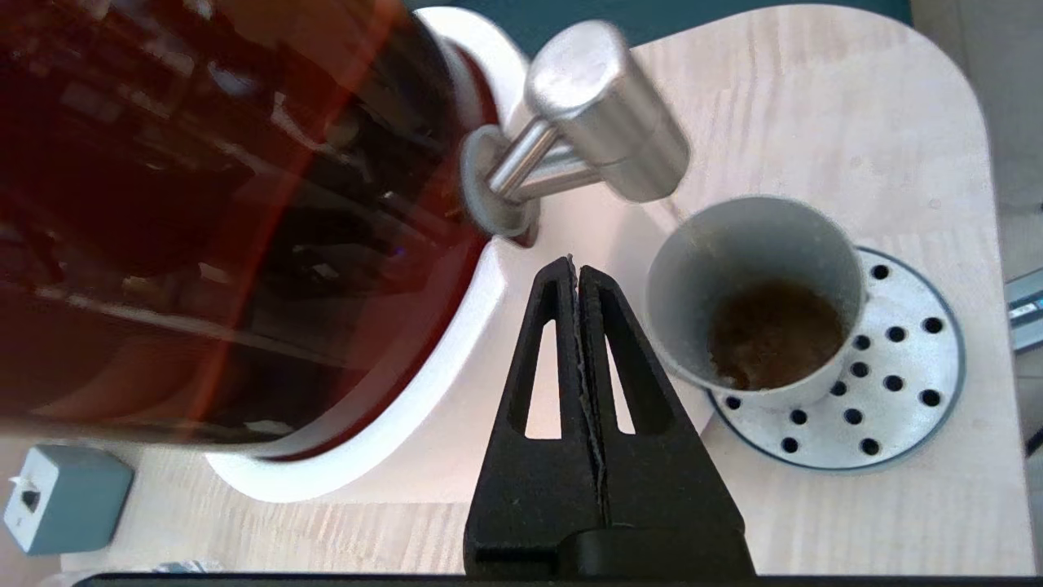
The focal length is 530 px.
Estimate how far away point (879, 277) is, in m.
0.271
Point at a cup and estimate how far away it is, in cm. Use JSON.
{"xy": [759, 243], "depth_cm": 22.3}
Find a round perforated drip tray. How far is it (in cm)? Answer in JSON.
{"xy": [885, 406], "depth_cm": 24.9}
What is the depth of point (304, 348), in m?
0.150
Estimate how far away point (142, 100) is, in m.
0.109
